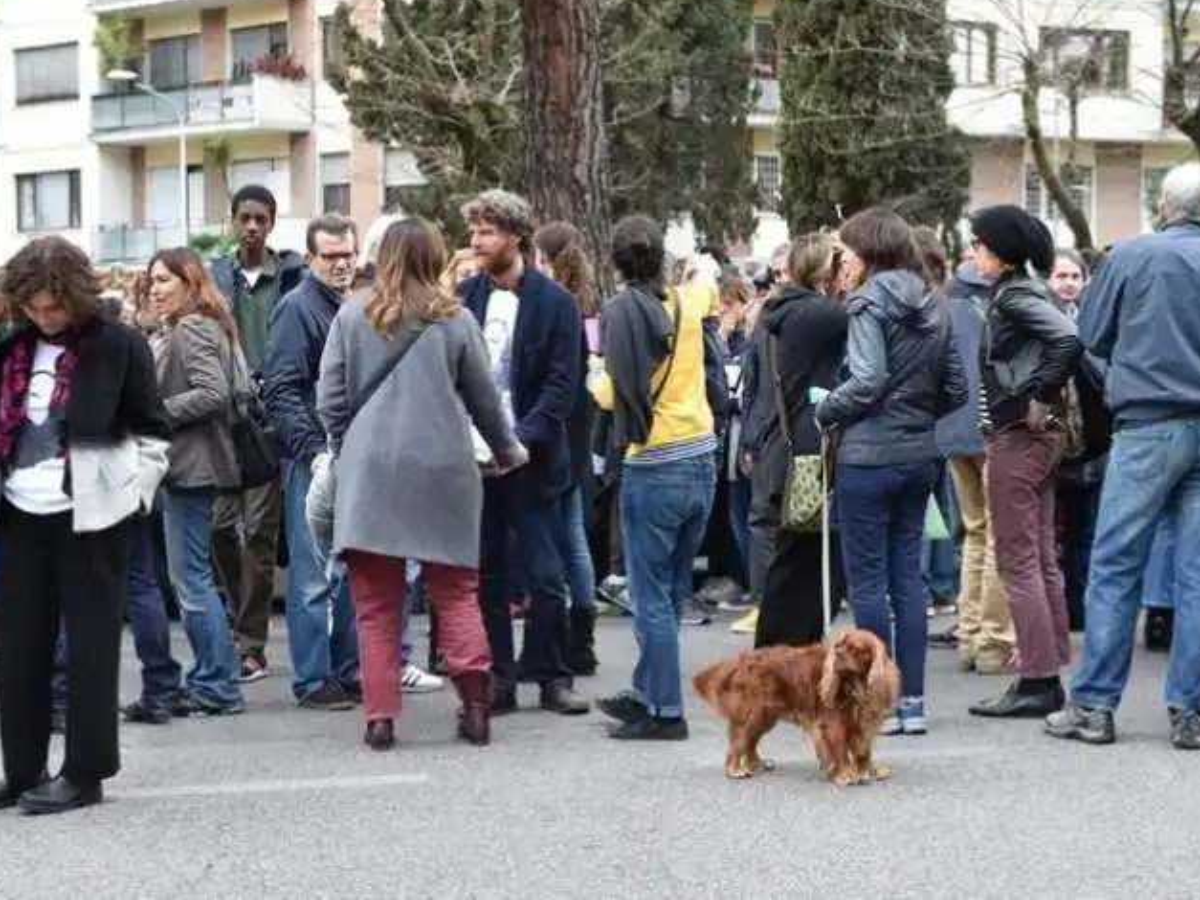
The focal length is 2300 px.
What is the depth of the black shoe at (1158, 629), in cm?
1189.1
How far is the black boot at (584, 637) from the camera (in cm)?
1113.3
